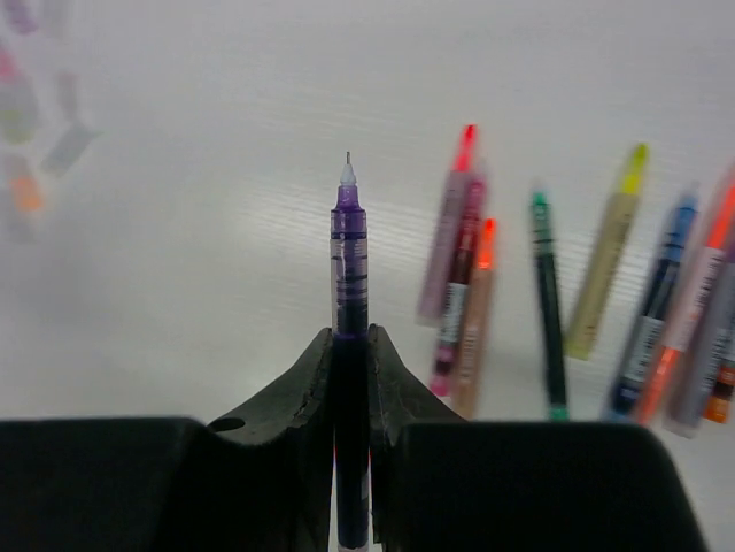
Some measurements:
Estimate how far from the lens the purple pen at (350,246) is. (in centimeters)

About 12.3 cm from the camera.

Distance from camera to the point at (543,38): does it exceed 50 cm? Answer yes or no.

No

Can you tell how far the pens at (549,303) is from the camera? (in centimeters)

About 21.6 cm.

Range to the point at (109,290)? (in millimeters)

Approximately 291 mm.

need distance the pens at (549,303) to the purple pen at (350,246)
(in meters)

0.132 m or so.

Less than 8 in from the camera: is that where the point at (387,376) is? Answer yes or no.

Yes

